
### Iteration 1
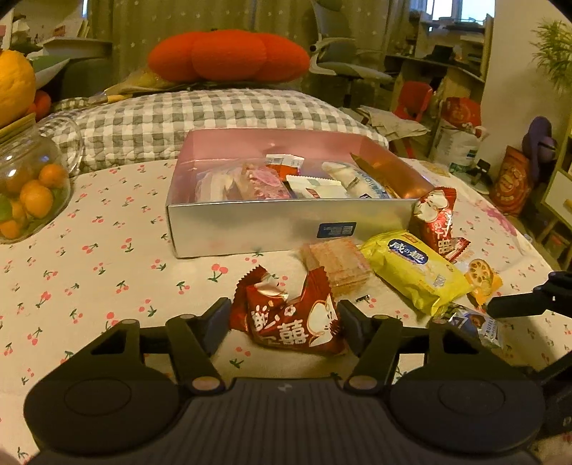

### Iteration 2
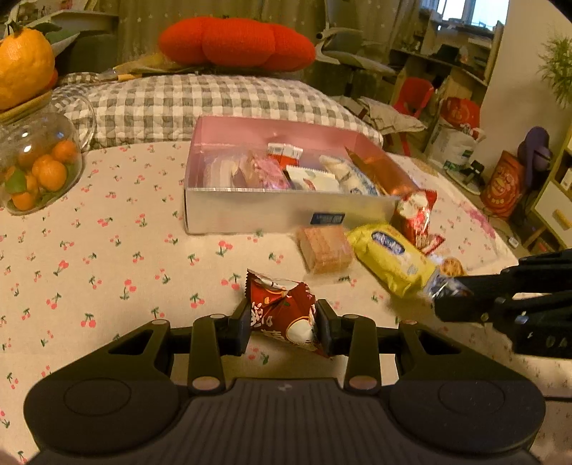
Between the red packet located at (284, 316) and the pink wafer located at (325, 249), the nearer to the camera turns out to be the red packet.
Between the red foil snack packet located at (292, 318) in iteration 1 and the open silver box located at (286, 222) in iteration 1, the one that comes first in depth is the red foil snack packet.
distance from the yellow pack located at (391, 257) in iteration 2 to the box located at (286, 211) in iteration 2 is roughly 9.9 cm
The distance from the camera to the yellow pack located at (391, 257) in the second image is 21.2 cm.
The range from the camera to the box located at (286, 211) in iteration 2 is 22.9 cm.
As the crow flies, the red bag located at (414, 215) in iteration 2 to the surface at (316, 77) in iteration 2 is 207.9 cm.
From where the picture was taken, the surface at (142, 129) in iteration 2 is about 32.9 cm away.
